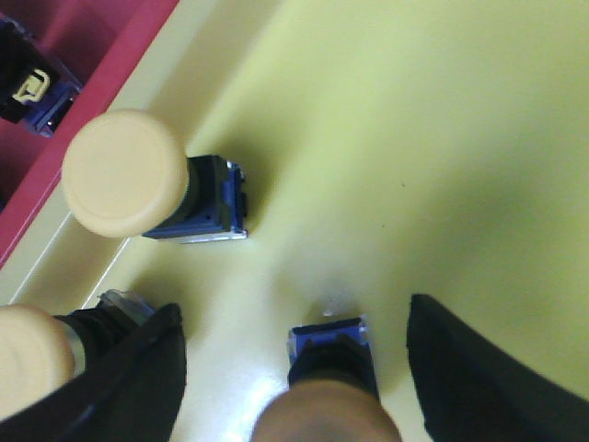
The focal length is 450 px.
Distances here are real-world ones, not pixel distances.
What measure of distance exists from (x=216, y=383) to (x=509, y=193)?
14.4 centimetres

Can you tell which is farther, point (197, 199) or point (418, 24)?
point (418, 24)

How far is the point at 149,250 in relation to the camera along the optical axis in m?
0.208

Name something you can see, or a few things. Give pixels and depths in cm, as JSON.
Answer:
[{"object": "red tray", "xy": [97, 41], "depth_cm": 22.9}, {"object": "yellow button", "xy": [327, 409], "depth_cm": 9.6}, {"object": "yellow tray", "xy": [423, 138], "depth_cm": 19.4}]

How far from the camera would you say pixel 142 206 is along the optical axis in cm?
12.9

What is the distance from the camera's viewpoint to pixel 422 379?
0.106 m

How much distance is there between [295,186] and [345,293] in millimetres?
51

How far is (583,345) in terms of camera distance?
171 millimetres

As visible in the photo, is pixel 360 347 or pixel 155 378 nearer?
pixel 155 378

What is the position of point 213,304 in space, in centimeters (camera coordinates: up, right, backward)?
(-4.1, -3.5, -19.9)

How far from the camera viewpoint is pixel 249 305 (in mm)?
196

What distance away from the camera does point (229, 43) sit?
0.206m

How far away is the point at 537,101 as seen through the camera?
18.8 centimetres

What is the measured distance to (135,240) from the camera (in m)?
0.210

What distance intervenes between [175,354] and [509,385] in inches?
2.78

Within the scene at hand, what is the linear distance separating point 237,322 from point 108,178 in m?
0.091

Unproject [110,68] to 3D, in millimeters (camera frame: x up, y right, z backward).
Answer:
(60, -76, -192)

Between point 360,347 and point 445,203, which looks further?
point 445,203
